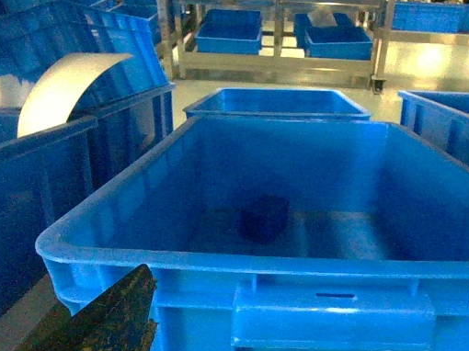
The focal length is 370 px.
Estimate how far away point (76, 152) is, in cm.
50.8
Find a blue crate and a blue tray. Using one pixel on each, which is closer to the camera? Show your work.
Blue crate: at (303, 103), depth ≈ 97.4 cm
Blue tray: at (405, 286), depth ≈ 19.3 cm
Comparison: 19.3 < 97.4
Closer to the camera: blue tray
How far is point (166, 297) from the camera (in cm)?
19.0
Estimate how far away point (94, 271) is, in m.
0.191
